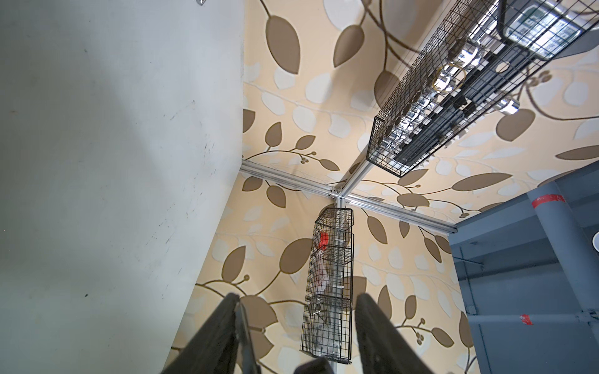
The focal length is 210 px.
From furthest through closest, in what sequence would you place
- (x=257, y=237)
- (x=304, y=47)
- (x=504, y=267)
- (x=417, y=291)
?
1. (x=504, y=267)
2. (x=417, y=291)
3. (x=257, y=237)
4. (x=304, y=47)

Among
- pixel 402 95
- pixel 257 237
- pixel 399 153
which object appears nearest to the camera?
pixel 402 95

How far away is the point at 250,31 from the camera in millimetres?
440

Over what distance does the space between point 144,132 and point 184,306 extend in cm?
43.5

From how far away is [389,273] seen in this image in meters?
0.757

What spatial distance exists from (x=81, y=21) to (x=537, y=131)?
821 millimetres

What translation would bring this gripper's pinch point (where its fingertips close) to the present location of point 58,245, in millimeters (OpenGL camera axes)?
(-166, 13, -50)

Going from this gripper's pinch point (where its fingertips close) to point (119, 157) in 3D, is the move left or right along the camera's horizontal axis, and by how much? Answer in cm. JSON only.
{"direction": "left", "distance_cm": 15.2}

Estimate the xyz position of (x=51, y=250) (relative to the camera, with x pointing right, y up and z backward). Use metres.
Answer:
(-0.167, -0.040, -0.140)

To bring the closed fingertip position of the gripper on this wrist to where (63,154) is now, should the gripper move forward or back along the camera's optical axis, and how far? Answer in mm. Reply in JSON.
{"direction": "forward", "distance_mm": 37}

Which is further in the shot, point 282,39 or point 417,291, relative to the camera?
point 417,291

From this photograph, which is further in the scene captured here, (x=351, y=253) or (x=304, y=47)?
(x=351, y=253)

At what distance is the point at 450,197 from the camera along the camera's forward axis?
767 mm

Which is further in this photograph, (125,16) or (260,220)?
(260,220)

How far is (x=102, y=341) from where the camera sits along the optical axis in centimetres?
21.8

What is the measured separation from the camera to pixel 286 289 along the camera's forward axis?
648 millimetres

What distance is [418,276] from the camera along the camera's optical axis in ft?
2.567

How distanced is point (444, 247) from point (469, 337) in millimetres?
295

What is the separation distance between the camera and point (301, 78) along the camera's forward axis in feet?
1.661

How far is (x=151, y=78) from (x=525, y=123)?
0.756 metres

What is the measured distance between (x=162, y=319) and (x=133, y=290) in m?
0.160

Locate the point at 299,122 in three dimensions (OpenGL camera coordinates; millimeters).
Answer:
(2, 178, -611)

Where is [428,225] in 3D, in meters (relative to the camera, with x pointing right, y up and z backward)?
(0.559, -0.153, -0.898)

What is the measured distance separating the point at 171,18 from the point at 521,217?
267.8cm

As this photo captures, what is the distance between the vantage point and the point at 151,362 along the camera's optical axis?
36.9cm

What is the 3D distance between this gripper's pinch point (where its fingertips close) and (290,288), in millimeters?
610

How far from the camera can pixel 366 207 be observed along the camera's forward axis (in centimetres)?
86.6
